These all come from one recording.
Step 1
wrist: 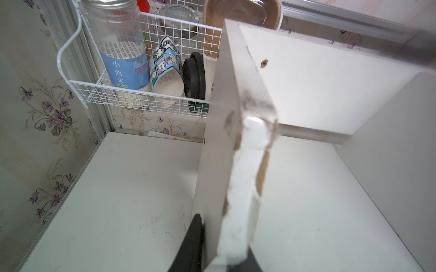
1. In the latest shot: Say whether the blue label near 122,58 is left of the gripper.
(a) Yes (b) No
a
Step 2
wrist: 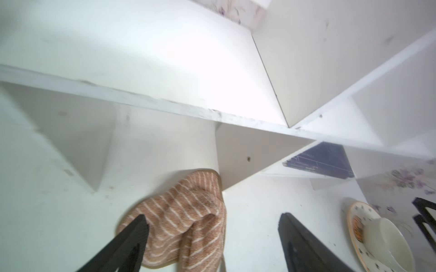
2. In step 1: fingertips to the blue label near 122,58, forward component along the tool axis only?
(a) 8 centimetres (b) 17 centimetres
b
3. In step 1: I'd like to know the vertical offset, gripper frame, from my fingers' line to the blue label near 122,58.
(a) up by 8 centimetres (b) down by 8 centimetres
a
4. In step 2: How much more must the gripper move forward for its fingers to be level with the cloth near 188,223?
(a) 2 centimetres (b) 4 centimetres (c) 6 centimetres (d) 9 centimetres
d
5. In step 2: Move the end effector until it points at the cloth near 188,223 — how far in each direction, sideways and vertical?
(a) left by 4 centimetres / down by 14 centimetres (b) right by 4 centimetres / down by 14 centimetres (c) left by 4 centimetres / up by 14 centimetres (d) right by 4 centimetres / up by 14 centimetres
a
